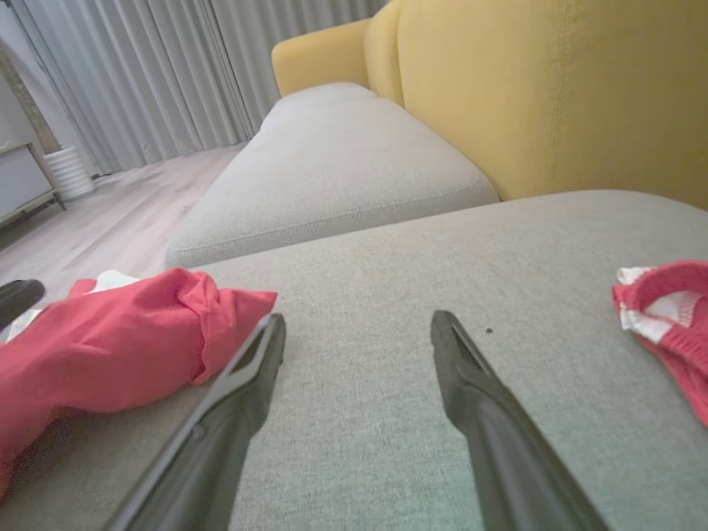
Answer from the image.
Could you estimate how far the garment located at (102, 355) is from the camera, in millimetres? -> approx. 177 mm
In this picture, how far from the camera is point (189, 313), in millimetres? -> approx. 207 mm
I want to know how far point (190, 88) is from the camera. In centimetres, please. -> approx. 334.1 cm
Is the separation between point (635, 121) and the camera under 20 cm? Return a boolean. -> false
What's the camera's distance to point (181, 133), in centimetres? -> approx. 352.0 cm
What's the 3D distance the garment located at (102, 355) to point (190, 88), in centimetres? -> approx. 379.7 cm
